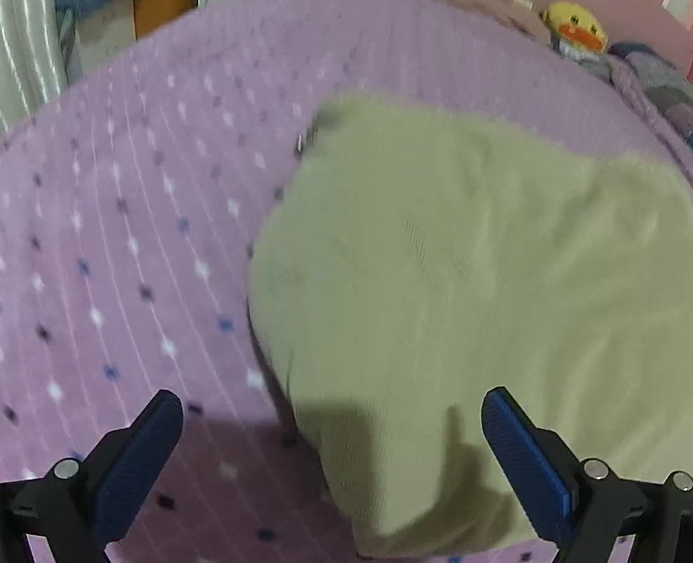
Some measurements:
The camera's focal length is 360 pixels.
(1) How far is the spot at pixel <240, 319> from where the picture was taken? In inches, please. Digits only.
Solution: 7.8
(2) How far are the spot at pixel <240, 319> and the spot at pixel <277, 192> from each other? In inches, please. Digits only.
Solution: 4.1
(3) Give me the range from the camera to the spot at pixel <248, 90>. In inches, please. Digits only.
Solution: 13.0
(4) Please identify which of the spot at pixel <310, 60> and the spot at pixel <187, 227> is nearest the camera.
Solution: spot at pixel <187, 227>
